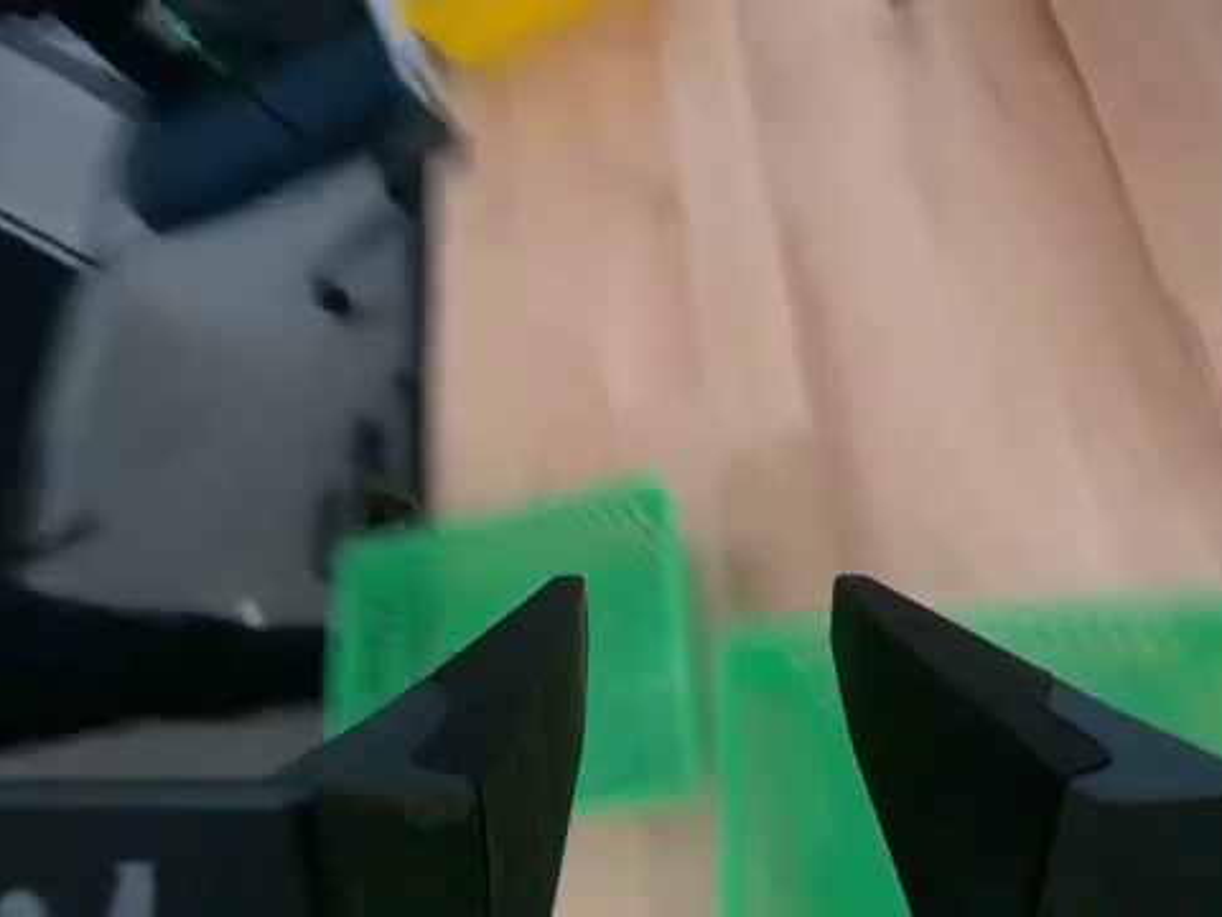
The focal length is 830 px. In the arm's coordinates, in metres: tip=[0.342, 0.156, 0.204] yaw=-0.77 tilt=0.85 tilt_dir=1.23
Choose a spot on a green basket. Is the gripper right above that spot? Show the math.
Green basket: at (1167, 658)
Spot straight below the gripper: (930, 733)
Error right in the picture: about 0.076 m
Error up in the picture: about 0.019 m
Picture right, in the arm's axes = (cos(yaw), sin(yaw)) = (cos(-0.77), sin(-0.77)) = (0.718, -0.696)
Picture up, in the arm's axes = (-sin(yaw), cos(yaw)) = (0.696, 0.718)
Move = error right * picture right + error up * picture up = 0.076 * (0.718, -0.696) + 0.019 * (0.696, 0.718) = (0.068, -0.039) m
Target = tip + move = (0.342, 0.156) + (0.068, -0.039) = (0.410, 0.117) m
Distance to move = sqrt(0.068^2 + (-0.039)^2) = 0.078 m
Lined up (within 0.02 m)? 0.078 >= 0.02, so no
